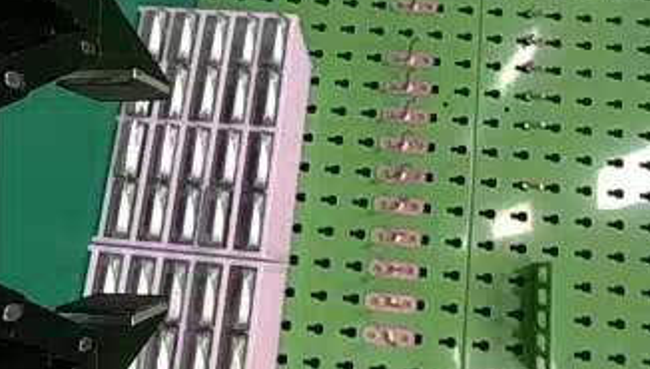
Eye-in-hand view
pixel (523, 330) or pixel (322, 50) nearer to camera
Answer: Pixel (523, 330)
Find the distance between pixel (322, 50) and pixel (453, 366). Answer in mm.
Answer: ~546 millimeters
What's the spatial distance between pixel (575, 136) and pixel (331, 278), in mm?
Answer: ~448 millimeters
Let me know the depth of pixel (331, 278). Answer in mm.
Answer: ~660 millimeters
Give the depth of pixel (447, 310) relative to the camera. Answer in mm.
Answer: ~654 millimeters
Give me the range from the camera to pixel (453, 366). Answer in mm.
Answer: ~614 millimeters
Which of pixel (232, 210) or pixel (575, 136) is the shorter distance from the camera?
Answer: Pixel (232, 210)
